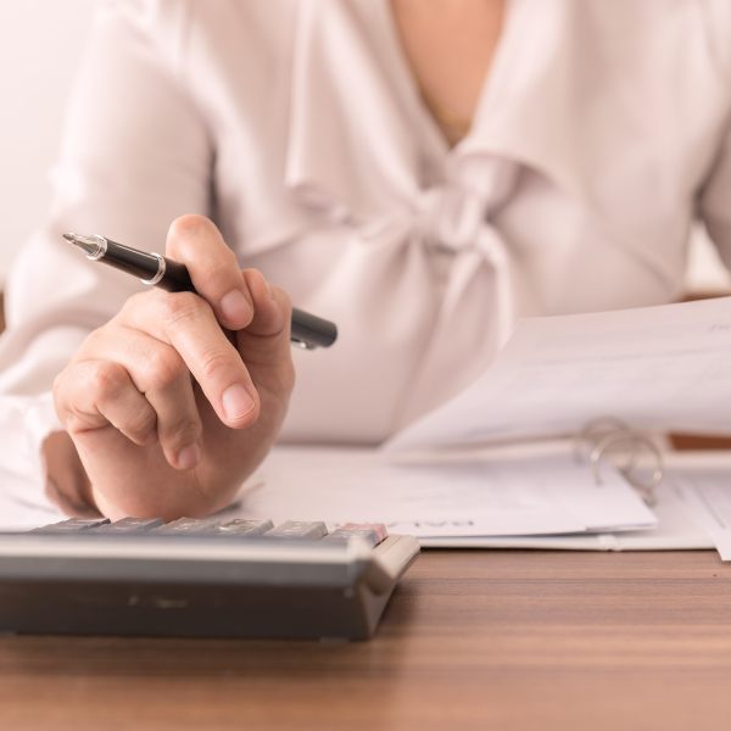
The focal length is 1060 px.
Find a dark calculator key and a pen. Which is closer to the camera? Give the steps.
Dark calculator key: pixel (72, 525), depth ≈ 39.3 cm
Pen: pixel (183, 283), depth ≈ 44.2 cm
Depths: 39.3 < 44.2
Closer: dark calculator key
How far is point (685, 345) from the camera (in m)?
0.485
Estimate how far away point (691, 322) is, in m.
0.465
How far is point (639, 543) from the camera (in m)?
0.459
